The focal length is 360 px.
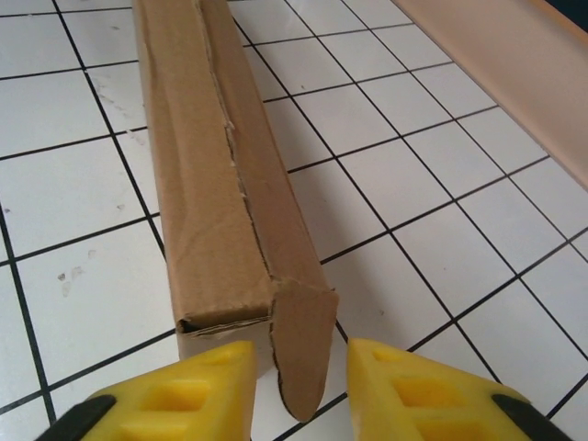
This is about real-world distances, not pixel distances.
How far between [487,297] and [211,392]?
344 mm

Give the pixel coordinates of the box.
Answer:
[197,156]

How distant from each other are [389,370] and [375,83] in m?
0.472

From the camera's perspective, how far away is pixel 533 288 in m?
0.362

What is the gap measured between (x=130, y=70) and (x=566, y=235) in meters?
0.523

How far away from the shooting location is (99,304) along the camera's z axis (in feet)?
0.859

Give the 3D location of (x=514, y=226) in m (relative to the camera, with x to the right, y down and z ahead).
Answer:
(0.245, 0.002, 0.400)

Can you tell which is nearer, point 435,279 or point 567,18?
point 435,279

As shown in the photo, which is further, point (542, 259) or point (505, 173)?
point (505, 173)

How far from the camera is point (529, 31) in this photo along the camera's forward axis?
49.2 cm

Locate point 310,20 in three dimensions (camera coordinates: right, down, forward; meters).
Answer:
(0.024, -0.297, 0.526)

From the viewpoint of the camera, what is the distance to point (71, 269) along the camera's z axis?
0.885 feet

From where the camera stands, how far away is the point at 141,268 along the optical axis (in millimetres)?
283

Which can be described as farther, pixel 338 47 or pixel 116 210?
pixel 338 47

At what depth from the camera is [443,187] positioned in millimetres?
408

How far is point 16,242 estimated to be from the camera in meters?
0.271

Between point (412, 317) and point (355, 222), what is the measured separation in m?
0.101

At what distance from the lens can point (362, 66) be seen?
0.495 meters
